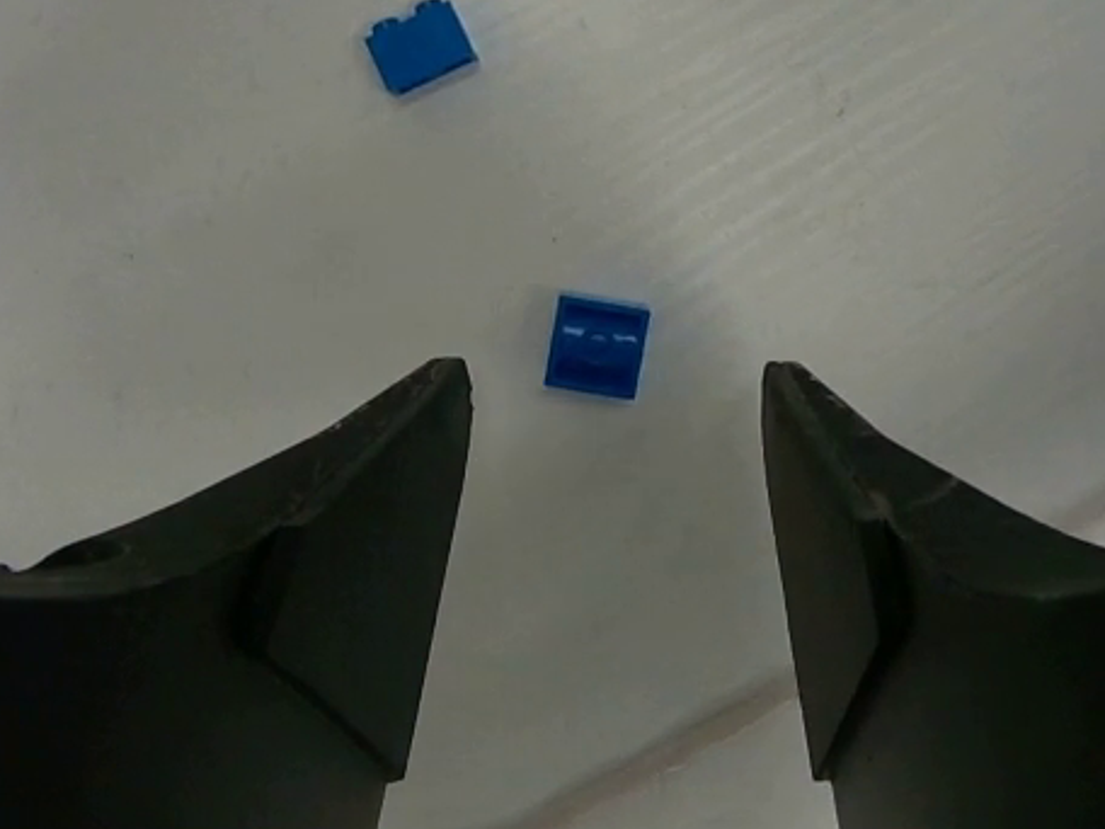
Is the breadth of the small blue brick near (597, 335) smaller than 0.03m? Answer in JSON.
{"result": true}

